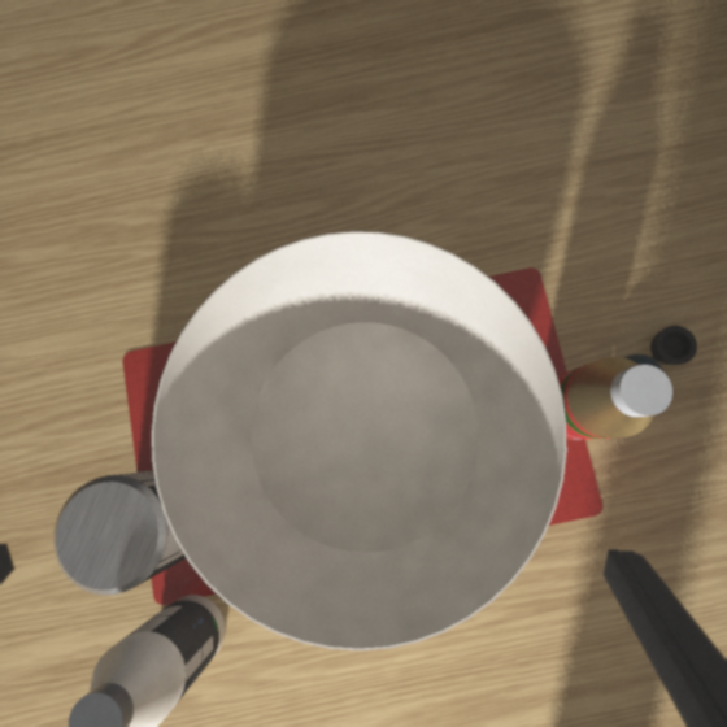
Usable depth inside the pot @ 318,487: 12.5 centimeters
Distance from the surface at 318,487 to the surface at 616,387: 24.1 centimeters
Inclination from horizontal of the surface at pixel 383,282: 75°
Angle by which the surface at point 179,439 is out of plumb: 6°
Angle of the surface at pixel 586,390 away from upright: 28°
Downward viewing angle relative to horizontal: 81°
